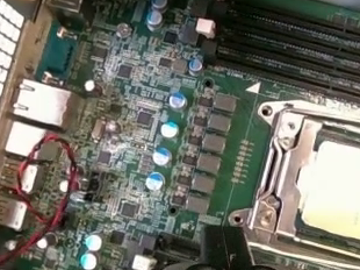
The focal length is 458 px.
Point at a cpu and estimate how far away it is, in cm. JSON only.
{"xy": [349, 191], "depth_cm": 22.0}
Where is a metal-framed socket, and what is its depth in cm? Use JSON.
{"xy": [277, 184], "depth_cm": 22.3}
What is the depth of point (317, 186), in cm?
22.0
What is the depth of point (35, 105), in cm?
20.5
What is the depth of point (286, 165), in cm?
22.3
